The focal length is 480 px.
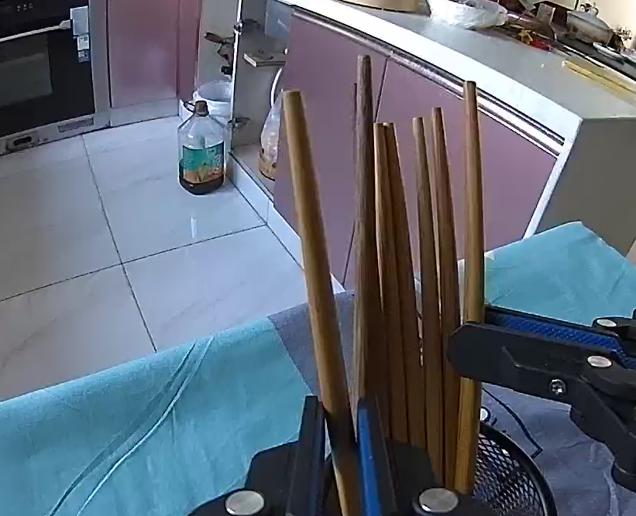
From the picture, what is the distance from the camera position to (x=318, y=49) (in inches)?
43.14

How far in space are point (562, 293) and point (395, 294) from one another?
0.303m

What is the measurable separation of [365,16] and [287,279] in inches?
31.97

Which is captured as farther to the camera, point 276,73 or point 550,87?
point 276,73

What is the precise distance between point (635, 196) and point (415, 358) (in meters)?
0.978

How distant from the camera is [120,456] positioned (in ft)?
0.800

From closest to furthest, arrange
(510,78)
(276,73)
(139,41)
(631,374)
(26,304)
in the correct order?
(631,374), (510,78), (26,304), (276,73), (139,41)

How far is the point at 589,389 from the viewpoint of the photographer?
11.8 cm

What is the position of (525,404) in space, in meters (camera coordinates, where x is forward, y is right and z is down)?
(0.306, 0.148, 0.103)

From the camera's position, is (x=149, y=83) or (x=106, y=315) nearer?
(x=106, y=315)

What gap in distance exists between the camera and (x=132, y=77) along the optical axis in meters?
1.983

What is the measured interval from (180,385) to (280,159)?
3.930ft

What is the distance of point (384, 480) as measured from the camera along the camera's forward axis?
0.277 feet

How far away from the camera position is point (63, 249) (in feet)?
4.660

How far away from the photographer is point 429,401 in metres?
0.179

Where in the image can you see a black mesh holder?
(515,486)

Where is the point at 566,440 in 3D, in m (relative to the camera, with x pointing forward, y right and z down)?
(0.285, 0.174, 0.127)

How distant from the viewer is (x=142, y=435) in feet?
0.844

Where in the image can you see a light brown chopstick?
(314, 222)
